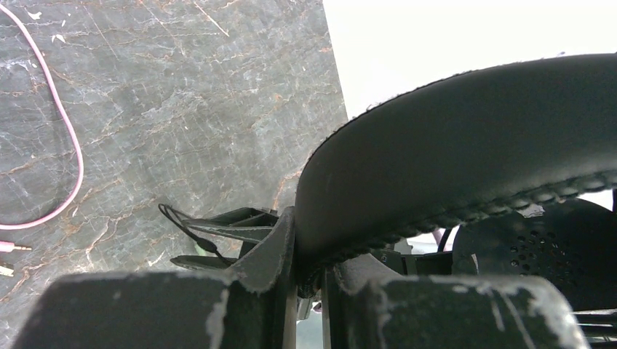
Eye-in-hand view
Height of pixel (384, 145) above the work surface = 35cm.
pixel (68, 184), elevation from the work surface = 0cm.
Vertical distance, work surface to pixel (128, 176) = 0cm.
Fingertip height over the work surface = 29cm.
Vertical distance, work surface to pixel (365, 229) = 35cm.
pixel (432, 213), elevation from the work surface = 36cm.
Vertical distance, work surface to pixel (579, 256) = 39cm.
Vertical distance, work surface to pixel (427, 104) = 36cm.
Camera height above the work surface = 38cm.
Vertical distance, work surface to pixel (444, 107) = 37cm.
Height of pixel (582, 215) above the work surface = 40cm.
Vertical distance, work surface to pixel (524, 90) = 38cm.
